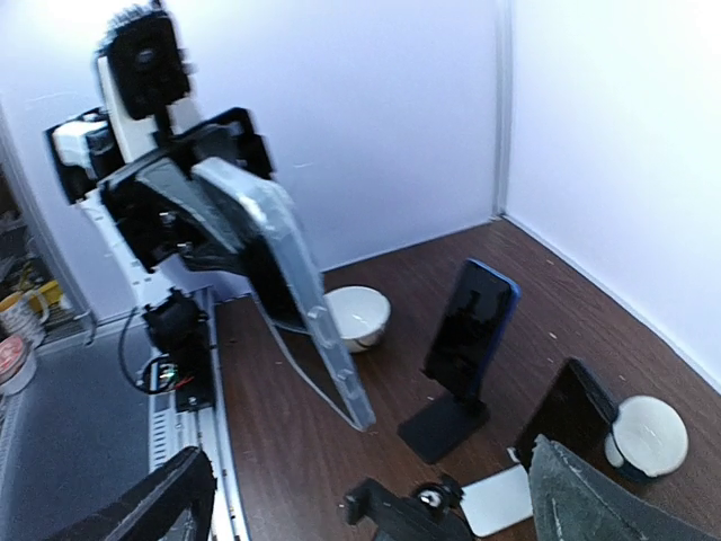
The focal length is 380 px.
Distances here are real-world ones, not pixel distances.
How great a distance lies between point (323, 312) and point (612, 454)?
430mm

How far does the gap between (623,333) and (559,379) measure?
15.04 inches

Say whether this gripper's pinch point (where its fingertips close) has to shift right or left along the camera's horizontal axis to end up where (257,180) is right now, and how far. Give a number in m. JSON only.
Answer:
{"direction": "left", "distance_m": 0.036}

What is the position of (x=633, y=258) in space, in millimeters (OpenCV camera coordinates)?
(498, -17, 591)

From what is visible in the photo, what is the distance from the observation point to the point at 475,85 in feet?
2.483

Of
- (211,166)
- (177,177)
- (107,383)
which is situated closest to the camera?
(211,166)

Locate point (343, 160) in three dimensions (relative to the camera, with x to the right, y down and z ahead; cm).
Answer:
(-4.5, -21.3, 74.0)

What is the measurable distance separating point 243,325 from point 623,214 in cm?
73.4

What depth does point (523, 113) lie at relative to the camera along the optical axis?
0.768 meters

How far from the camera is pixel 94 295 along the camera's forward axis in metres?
0.672

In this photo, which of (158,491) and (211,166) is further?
(211,166)

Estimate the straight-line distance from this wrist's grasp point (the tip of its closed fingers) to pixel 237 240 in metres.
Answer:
0.100

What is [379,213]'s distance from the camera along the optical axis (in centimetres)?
83.5

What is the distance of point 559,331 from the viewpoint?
58.2cm

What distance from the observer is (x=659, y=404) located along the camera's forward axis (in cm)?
37.2

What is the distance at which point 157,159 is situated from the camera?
0.552 ft

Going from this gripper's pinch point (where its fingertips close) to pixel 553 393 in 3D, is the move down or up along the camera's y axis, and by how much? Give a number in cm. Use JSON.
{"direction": "down", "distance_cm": 5.8}

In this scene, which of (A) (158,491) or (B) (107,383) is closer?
(A) (158,491)

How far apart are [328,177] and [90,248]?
50.9 centimetres

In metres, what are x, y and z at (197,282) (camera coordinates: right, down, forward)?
(-0.348, 0.030, 0.741)

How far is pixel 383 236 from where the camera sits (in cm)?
86.5

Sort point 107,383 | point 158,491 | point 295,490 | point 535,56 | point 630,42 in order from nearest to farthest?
point 158,491
point 295,490
point 630,42
point 107,383
point 535,56

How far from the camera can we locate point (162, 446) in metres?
0.464

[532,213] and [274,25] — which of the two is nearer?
[274,25]

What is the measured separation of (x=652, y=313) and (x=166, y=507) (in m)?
0.763

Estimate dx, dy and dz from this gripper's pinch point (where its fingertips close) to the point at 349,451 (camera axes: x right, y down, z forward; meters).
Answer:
(-0.022, 0.183, 0.366)

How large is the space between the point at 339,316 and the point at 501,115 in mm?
595
